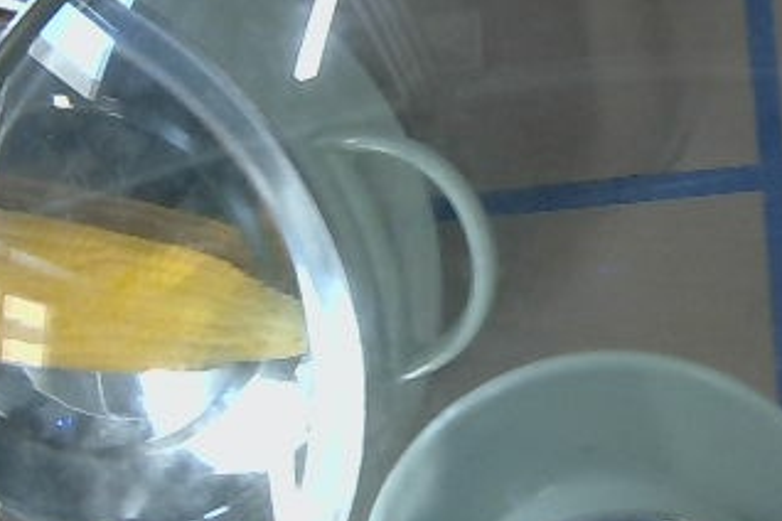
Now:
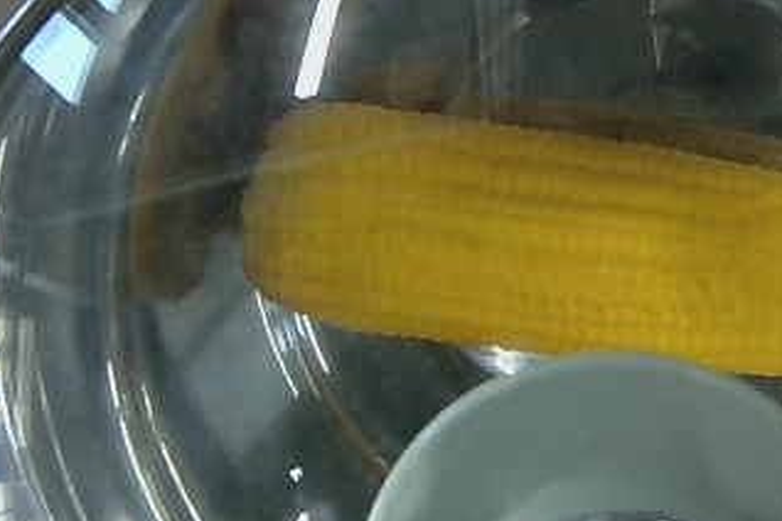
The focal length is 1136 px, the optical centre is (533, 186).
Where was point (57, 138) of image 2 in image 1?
out of view
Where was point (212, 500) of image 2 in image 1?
out of view
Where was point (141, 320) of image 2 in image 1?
out of view
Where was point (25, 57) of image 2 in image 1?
out of view
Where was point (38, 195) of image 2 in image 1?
out of view
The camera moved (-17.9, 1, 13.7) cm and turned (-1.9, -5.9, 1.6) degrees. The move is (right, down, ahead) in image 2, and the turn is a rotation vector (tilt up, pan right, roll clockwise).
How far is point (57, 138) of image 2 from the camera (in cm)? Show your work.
Match in image 1: out of view, so can't triangulate
Depth by eye ≈ 20.0 cm
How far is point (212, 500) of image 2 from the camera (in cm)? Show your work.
Match in image 1: out of view, so can't triangulate
Depth by eye ≈ 23.7 cm
